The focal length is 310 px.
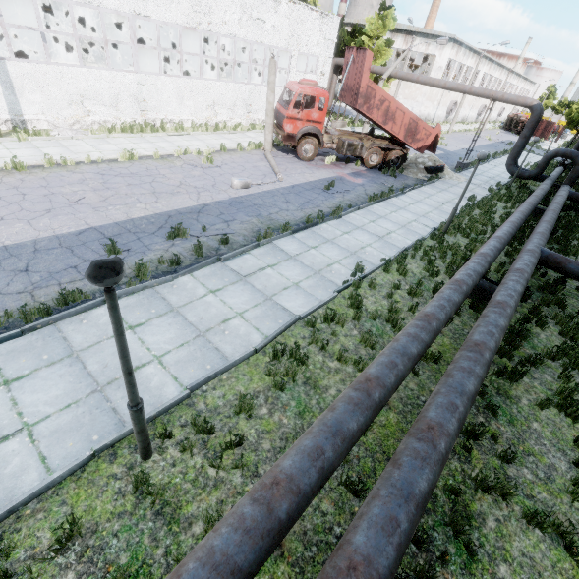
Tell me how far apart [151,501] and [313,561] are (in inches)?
85.5

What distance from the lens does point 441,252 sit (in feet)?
38.4

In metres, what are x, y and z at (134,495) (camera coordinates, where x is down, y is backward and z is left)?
(2.75, -4.33, 2.07)

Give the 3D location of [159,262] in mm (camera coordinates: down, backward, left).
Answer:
(-709, -8378, 3403)

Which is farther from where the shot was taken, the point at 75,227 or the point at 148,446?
the point at 75,227

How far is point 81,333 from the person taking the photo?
628 cm

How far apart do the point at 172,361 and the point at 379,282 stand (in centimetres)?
618

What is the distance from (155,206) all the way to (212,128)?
13232 millimetres

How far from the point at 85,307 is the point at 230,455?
4381 millimetres

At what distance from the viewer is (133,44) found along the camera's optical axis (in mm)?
16272

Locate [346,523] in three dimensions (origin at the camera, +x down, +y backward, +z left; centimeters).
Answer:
(325, -442, -80)

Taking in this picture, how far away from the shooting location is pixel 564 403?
6435 millimetres

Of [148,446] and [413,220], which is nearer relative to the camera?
[148,446]

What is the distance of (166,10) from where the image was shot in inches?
649

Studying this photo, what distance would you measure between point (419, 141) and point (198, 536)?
21410mm

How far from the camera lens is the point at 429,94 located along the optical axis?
41.8m

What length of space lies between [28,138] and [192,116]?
9.46m

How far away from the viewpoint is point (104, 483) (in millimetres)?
4394

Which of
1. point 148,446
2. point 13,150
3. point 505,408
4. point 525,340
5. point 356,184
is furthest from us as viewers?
point 356,184

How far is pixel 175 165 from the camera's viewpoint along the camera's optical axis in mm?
14488

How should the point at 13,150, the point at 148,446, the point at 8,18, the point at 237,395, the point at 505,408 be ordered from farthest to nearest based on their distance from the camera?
the point at 8,18, the point at 13,150, the point at 505,408, the point at 237,395, the point at 148,446

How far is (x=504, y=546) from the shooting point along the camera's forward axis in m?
4.47

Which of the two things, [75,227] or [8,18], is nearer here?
[75,227]
